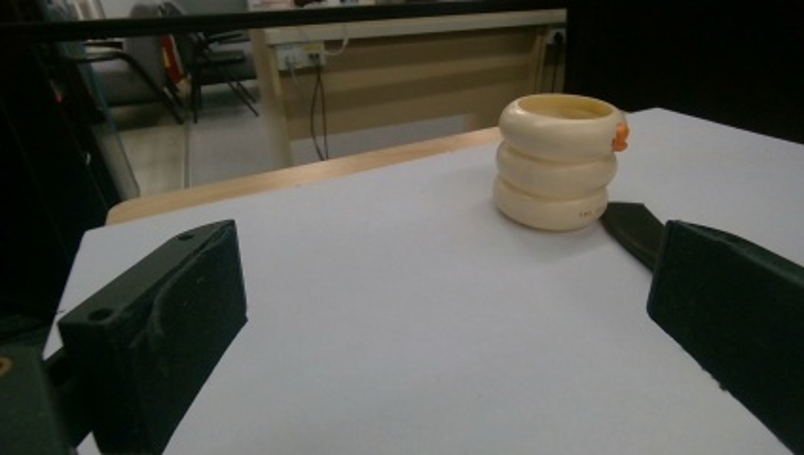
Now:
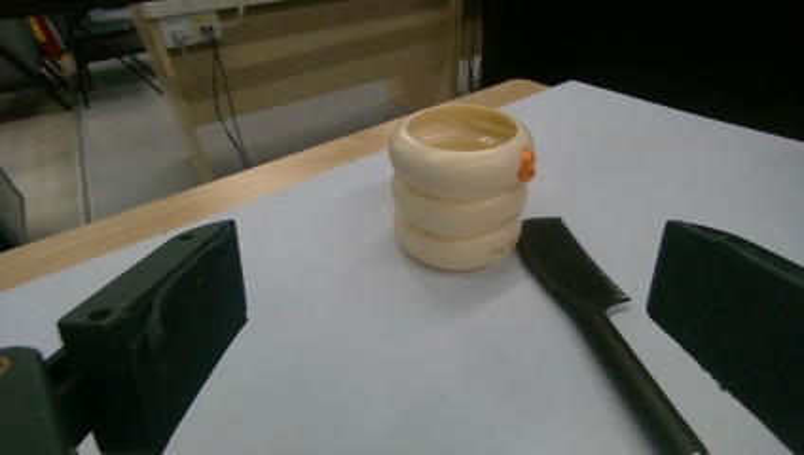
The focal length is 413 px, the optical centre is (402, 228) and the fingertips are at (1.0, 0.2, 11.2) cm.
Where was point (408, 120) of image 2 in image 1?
[518, 100]
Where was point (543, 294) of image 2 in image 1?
[626, 255]
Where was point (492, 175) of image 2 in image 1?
[590, 141]
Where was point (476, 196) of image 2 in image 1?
[575, 159]
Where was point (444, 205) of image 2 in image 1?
[545, 167]
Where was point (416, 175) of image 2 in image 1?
[523, 139]
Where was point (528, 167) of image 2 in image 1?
[621, 139]
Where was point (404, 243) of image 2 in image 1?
[502, 206]
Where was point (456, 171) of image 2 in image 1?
[559, 135]
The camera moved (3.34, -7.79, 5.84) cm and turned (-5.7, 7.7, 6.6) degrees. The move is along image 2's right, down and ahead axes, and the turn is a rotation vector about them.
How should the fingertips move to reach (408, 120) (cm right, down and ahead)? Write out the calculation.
Match in image 1: (518, 100)
Lens distortion: small
Corrected for the turn = (518, 100) rotated by (5.7, -7.7, -6.6) degrees = (445, 48)
Shift in y = 48 - 120 = -72 px
Pixels from centre = 48 - 228 = -180 px
Depth = (focal length · move down - pixels from centre · move ahead) / shift = (413 · (-7.79) - (-180) · 5.84) / (-72) = (-3217.27 - (-1051.2)) / (-72) = -2166.07 / (-72) = 30.1 cm
Right of the camera = (x - centre x) · depth / focal length = (408 - 402) · 30.1 / 413 = 0.4 cm
Down from the camera = (y - centre y) · depth / focal length = (120 - 228) · 30.1 / 413 = -7.9 cm
From the fingertips = (right, down, depth) - fingertips = (0.4, -7.9, 30.1) - (1.0, 0.2, 11.2) = (-0.6, -8.1, 18.9) cm
Is that point where the fingertips would close? no
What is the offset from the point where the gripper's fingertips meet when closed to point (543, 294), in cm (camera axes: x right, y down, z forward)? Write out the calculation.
Match in image 1: (626, 255)
Lens distortion: small
Corrected for the turn = (626, 255) rotated by (5.7, -7.7, -6.6) degrees = (558, 192)
Shift in y = 192 - 294 = -102 px
Pixels from centre = 192 - 228 = -36 px
Depth = (focal length · move down - pixels from centre · move ahead) / shift = (413 · (-7.79) - (-36) · 5.84) / (-102) = (-3217.27 - (-210.24)) / (-102) = -3007.03 / (-102) = 29.5 cm
Right of the camera = (x - centre x) · depth / focal length = (543 - 402) · 29.5 / 413 = 10.1 cm
Down from the camera = (y - centre y) · depth / focal length = (294 - 228) · 29.5 / 413 = 4.7 cm
From the fingertips = (right, down, depth) - fingertips = (10.1, 4.7, 29.5) - (1.0, 0.2, 11.2) = (9.1, 4.5, 18.3) cm
Is that point where the fingertips would close? no
